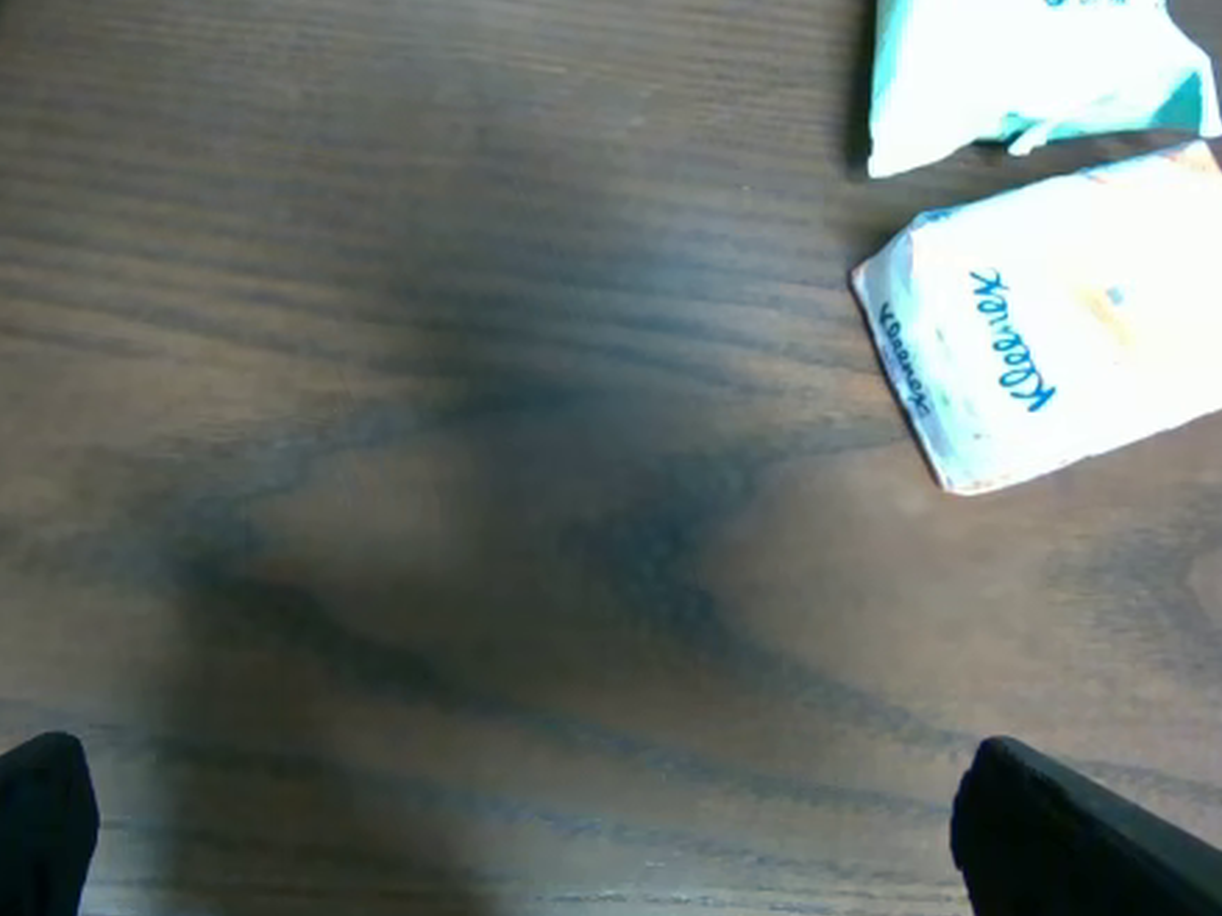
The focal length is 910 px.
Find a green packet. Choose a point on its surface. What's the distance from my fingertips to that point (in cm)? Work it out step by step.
Where the fingertips would meet: pixel (508, 790), depth ≈ 9.5 cm
Green packet: pixel (1034, 54), depth ≈ 18.6 cm
Forward = object depth - fingertip depth = 18.6 - 9.5 = 9.1 cm
Right of the fingertips ≈ 10.8 cm
Down from the fingertips ≈ -12.0 cm
Straight-line distance = sqrt(forward^2 + right^2 + down^2) = sqrt(9.1^2 + 10.8^2 + (-12.0)^2) = 18.5 cm
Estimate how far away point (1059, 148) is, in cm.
21.5
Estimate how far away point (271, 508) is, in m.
0.17
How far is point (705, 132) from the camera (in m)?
0.21
